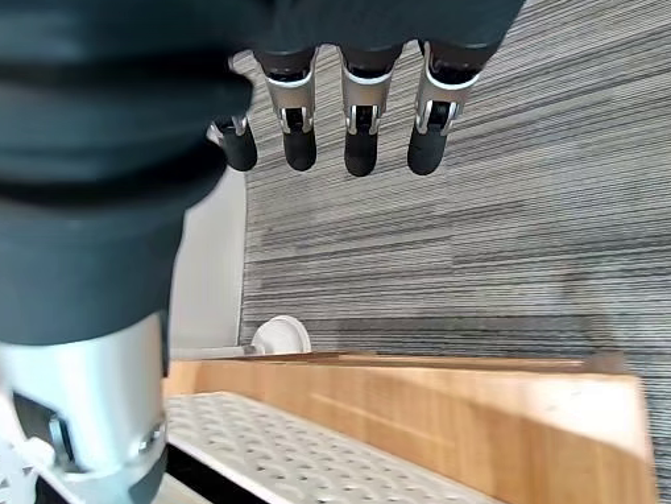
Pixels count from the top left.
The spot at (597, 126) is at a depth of 54 cm.
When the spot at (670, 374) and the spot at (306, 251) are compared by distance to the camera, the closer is the spot at (670, 374).
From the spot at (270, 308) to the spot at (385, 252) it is 26 cm.
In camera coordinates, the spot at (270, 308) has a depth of 79 cm.
